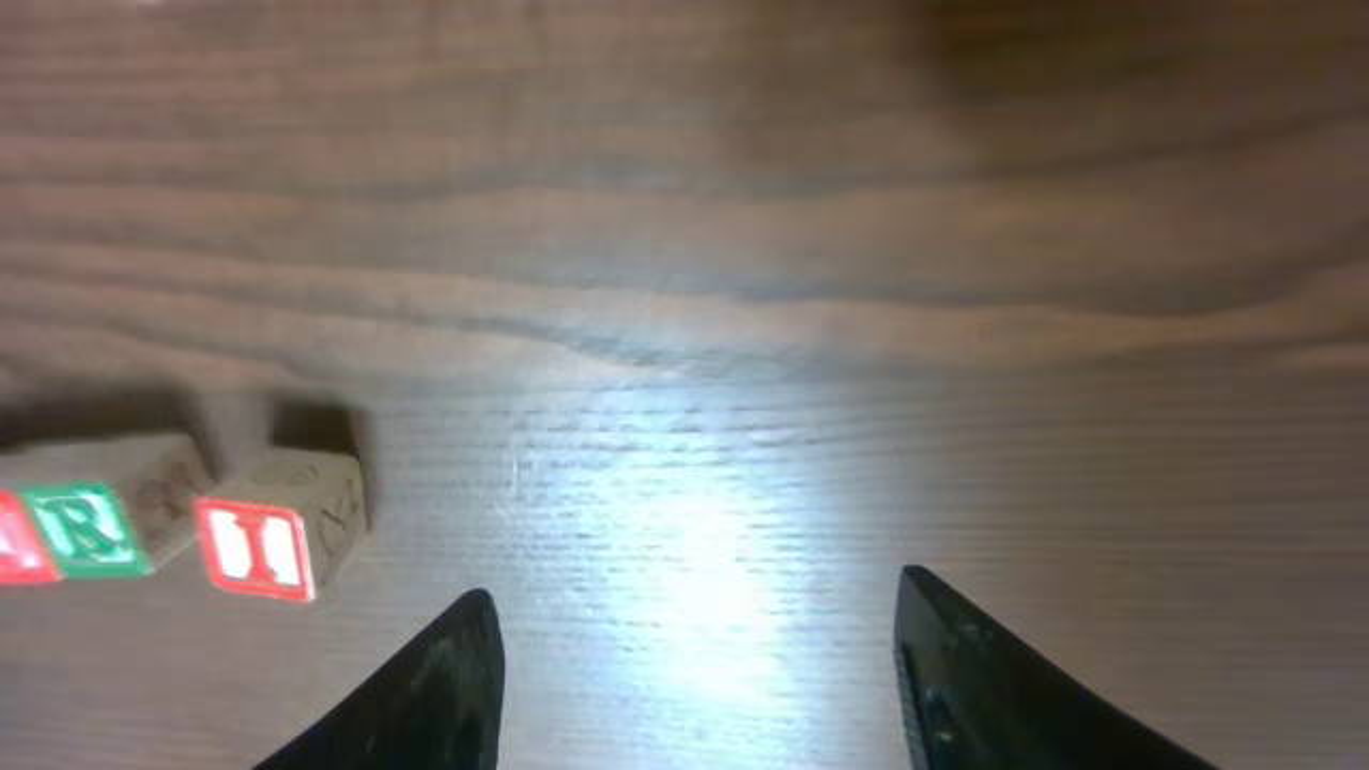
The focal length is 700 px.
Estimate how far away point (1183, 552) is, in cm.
18.6
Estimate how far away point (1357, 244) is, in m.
0.154
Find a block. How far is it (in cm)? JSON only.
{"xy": [283, 514], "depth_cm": 18.0}
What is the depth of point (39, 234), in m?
0.191
